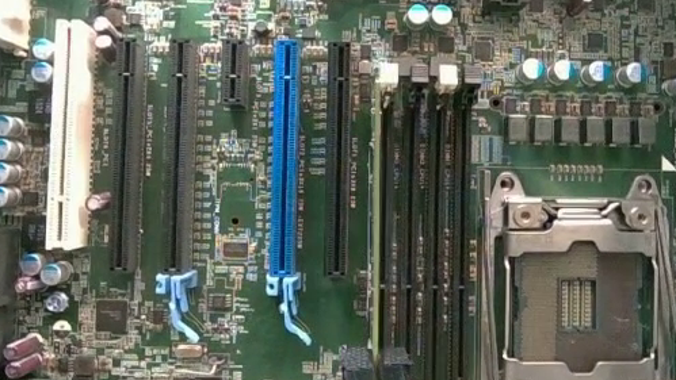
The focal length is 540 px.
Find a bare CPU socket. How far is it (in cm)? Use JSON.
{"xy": [580, 296], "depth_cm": 20.9}
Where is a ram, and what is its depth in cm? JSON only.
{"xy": [375, 215], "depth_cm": 20.4}
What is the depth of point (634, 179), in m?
0.214
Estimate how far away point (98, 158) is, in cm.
20.9
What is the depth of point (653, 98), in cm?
21.5
